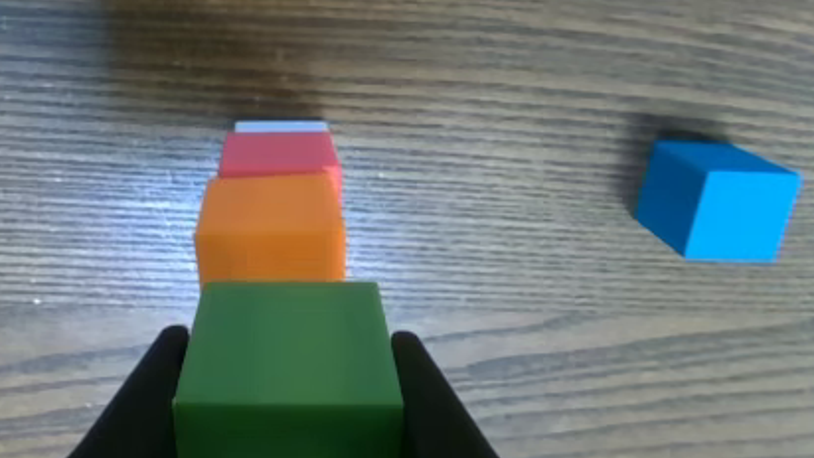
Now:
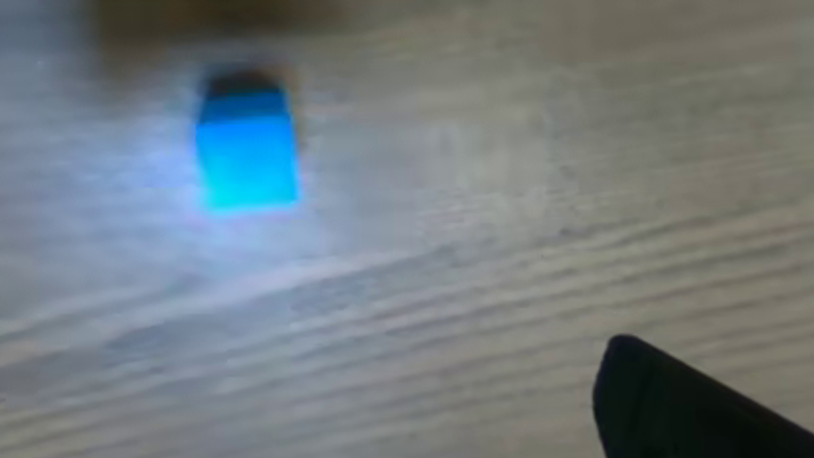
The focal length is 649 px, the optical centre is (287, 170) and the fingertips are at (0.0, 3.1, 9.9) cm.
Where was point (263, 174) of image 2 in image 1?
[755, 228]
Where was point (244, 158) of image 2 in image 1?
[745, 210]
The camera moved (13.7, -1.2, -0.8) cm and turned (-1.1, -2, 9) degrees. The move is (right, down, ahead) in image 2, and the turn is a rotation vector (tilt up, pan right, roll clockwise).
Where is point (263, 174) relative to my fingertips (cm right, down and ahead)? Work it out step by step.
Same point in image 1: (755, 228)
Lens distortion: small
With the camera's turn undone = (755, 228) rotated by (1.1, 2, -9) degrees = (793, 139)
Parallax in x = 793 - 263 = 530 px
Pixels from centre = 793 - 287 = 506 px
Depth = (focal length * move right - pixels from centre * move ahead) / parallax = (649 * 13.7 - 506 * (-0.8)) / 530 = (8891.3 - (-404.8)) / 530 = 9296.1 / 530 = 17.5 cm
Right of the camera = (x - centre x) * depth / focal length = (263 - 287) * 17.5 / 649 = -0.6 cm
Down from the camera = (y - centre y) * depth / focal length = (174 - 170) * 17.5 / 649 = 0.1 cm
Offset = (right, down, depth) - fingertips = (-0.6, 0.1, 17.5) - (0.0, 3.1, 9.9) = (-0.6, -3.0, 7.6) cm
Would closing now pinch that exact spot? no
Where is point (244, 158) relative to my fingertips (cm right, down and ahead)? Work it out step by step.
Same point in image 1: (745, 210)
Lens distortion: small
With the camera's turn undone = (745, 210) rotated by (1.1, 2, -9) degrees = (779, 123)
Parallax in x = 779 - 244 = 535 px
Pixels from centre = 779 - 287 = 492 px
Depth = (focal length * move right - pixels from centre * move ahead) / parallax = (649 * 13.7 - 492 * (-0.8)) / 535 = (8891.3 - (-393.6)) / 535 = 9284.9 / 535 = 17.4 cm
Right of the camera = (x - centre x) * depth / focal length = (244 - 287) * 17.4 / 649 = -1.2 cm
Down from the camera = (y - centre y) * depth / focal length = (158 - 170) * 17.4 / 649 = -0.3 cm
Offset = (right, down, depth) - fingertips = (-1.2, -0.3, 17.4) - (0.0, 3.1, 9.9) = (-1.2, -3.4, 7.5) cm
Would closing now pinch that exact spot? no
